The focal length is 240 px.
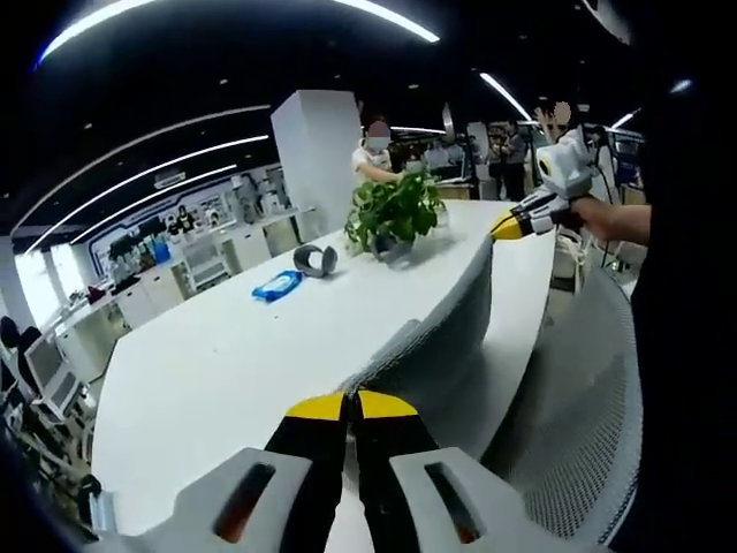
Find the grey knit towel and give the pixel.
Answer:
(461,328)

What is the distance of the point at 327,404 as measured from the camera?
0.090m

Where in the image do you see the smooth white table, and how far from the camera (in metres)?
[219,369], 0.471 metres

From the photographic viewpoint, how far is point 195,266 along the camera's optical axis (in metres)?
2.327

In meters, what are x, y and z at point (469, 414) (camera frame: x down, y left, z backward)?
(0.190, -0.156, -0.283)

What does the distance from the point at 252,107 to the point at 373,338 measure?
4595 mm

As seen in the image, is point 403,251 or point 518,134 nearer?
point 403,251

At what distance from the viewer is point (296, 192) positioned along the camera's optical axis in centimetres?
393.9

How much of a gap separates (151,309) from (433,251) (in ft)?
9.267

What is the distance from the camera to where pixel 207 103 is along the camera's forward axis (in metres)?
2.471

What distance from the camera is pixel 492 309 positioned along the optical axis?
0.485 m

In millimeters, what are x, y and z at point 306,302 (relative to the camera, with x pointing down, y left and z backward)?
(64, 154, -698)

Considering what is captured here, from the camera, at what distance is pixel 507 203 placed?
143.9 centimetres

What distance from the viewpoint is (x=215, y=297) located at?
2.898 ft

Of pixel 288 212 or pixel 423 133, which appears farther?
pixel 423 133

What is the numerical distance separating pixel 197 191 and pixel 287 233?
11.147ft

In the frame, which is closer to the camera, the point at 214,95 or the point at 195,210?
the point at 214,95

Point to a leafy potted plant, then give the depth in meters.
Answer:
(396, 214), 0.809 meters

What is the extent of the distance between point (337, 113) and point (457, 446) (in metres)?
4.255

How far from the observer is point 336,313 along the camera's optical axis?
609 mm
